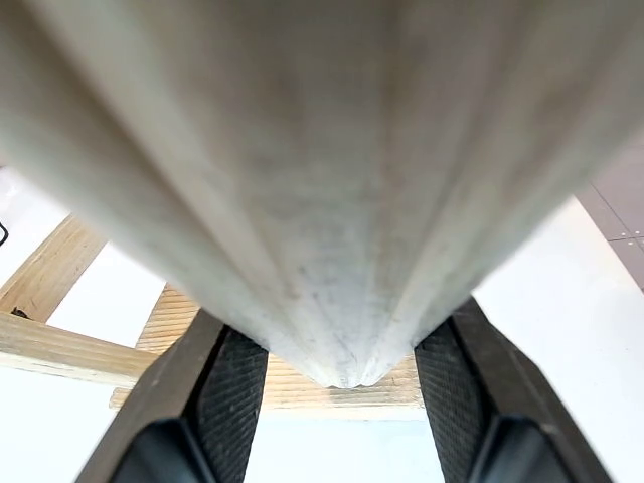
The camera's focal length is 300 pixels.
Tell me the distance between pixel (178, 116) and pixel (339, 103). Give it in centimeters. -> About 1.8 centimeters.
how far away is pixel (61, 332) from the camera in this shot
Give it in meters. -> Maybe 0.156 meters.
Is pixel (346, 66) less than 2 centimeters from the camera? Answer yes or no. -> No.
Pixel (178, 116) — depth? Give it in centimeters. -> About 3.5 centimeters.
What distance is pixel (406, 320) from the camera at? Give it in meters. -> The camera is 0.067 meters from pixel (406, 320).
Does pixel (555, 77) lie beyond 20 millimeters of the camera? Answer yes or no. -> Yes.
